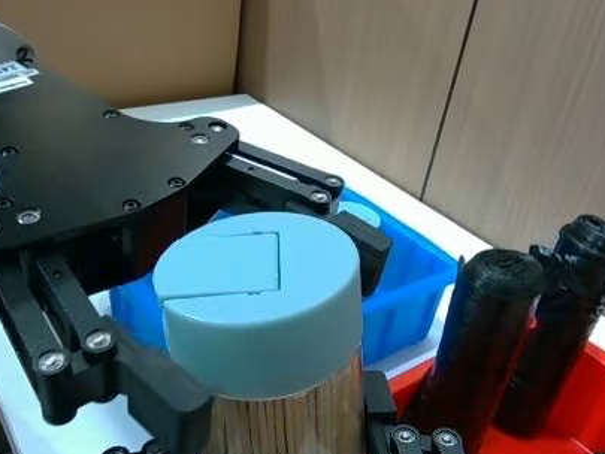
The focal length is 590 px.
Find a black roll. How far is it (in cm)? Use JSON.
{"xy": [499, 284], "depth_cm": 28.4}
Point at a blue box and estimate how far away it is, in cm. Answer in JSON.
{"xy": [420, 269], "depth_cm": 48.3}
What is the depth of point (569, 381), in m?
0.401
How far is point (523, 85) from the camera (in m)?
0.560
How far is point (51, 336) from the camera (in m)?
0.124
